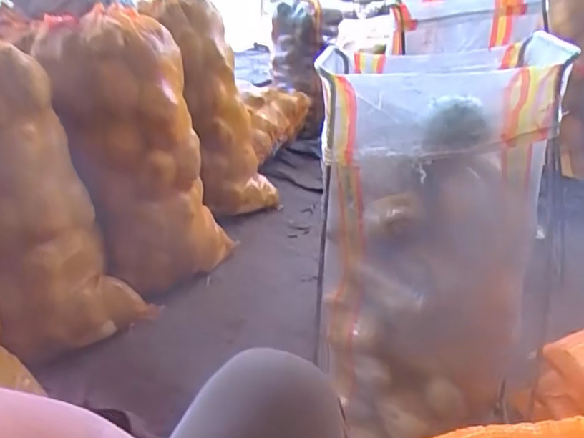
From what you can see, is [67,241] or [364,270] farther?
[67,241]

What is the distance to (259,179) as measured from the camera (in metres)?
1.84

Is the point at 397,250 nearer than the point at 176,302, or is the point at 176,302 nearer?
the point at 397,250

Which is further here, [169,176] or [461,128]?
[169,176]

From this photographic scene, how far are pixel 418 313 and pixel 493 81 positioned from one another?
299 mm

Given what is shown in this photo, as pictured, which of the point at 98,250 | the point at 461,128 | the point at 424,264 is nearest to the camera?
the point at 461,128

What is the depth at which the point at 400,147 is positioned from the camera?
620 millimetres

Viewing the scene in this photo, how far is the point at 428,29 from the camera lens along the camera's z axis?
114.2 centimetres

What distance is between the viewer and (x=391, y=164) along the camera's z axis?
63.0 cm

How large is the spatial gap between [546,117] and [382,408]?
0.45 metres

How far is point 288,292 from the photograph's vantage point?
55.87 inches

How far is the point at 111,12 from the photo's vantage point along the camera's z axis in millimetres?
1232

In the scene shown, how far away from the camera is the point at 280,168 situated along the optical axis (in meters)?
2.24

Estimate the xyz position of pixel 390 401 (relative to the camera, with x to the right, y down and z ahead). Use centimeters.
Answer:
(13.9, 25.9, 77.3)

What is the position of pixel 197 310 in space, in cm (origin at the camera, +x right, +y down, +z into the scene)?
(-22.9, 22.4, 133.4)

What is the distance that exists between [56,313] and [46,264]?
103 mm

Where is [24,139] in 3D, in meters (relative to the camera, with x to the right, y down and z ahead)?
(-0.499, -0.148, 1.022)

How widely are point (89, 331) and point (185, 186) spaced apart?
0.39 metres

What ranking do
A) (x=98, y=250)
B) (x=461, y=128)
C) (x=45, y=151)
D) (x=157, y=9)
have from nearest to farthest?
(x=461, y=128)
(x=45, y=151)
(x=98, y=250)
(x=157, y=9)

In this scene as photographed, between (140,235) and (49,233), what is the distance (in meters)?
0.22

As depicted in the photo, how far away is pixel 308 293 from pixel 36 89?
2.507 ft

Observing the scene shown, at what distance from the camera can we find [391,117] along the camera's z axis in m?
0.62

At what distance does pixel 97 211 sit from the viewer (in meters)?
1.23
